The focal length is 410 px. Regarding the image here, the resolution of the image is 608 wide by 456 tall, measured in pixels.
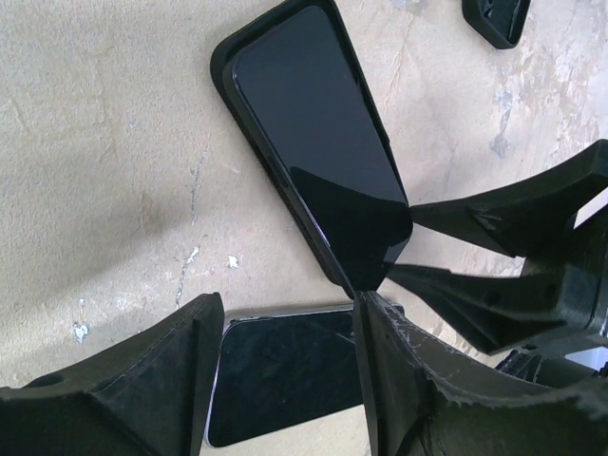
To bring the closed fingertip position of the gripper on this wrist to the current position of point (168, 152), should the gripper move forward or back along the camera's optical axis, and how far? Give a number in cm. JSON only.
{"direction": "forward", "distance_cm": 2.3}

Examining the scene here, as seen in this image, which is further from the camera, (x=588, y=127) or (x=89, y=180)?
(x=588, y=127)

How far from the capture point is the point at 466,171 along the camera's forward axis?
0.325 meters

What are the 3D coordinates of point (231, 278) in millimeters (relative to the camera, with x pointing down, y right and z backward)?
(25, -36, -202)

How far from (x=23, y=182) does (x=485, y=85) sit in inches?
12.37

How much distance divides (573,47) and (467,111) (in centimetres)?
21.2

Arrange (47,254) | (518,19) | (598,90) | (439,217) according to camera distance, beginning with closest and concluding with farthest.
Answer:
(47,254) < (439,217) < (518,19) < (598,90)

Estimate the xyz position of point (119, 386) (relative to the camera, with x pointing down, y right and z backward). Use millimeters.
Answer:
(28, -33, -72)

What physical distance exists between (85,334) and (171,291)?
0.122ft

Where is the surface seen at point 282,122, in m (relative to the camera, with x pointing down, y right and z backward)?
(-0.050, -0.010, -0.194)

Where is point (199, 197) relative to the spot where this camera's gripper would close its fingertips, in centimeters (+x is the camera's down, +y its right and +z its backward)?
(-4.0, -4.1, -3.5)

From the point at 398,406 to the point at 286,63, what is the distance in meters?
0.156

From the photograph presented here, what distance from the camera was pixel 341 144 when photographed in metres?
0.218

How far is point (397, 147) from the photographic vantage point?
26.4 centimetres

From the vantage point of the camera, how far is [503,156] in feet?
1.177

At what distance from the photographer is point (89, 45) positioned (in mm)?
146

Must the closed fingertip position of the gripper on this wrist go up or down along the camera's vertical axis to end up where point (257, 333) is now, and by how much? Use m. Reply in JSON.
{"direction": "down", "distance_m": 0.028}

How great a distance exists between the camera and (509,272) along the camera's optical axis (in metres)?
0.416

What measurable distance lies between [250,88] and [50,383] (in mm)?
142

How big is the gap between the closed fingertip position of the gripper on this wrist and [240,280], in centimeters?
6.4

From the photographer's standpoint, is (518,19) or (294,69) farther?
(518,19)

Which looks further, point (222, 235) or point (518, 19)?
point (518, 19)

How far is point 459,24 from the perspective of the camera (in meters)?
0.282

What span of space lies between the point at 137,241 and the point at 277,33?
0.112 meters

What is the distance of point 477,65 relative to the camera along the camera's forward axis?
305 millimetres

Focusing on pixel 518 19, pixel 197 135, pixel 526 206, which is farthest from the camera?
pixel 518 19

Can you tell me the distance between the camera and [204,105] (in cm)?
17.7
